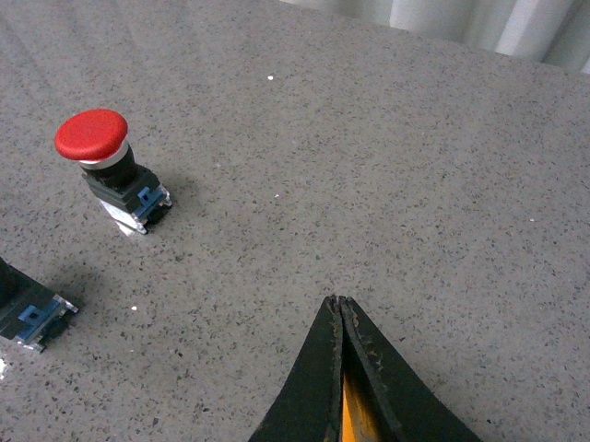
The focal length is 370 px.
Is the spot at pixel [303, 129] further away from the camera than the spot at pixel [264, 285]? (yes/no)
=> Yes.
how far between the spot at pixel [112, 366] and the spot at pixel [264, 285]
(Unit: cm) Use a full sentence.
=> The 3D distance between the spot at pixel [112, 366] and the spot at pixel [264, 285] comes to 9.6 cm.
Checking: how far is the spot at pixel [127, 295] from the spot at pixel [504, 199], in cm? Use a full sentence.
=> From the spot at pixel [127, 295] to the spot at pixel [504, 199] it is 26.2 cm.
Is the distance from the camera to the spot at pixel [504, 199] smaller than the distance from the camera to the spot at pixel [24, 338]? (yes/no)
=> No.
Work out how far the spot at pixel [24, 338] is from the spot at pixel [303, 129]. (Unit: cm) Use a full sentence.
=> The distance separating the spot at pixel [24, 338] and the spot at pixel [303, 129] is roughly 23.5 cm.
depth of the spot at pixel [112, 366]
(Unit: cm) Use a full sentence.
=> The camera sees the spot at pixel [112, 366] at a depth of 20.3 cm.
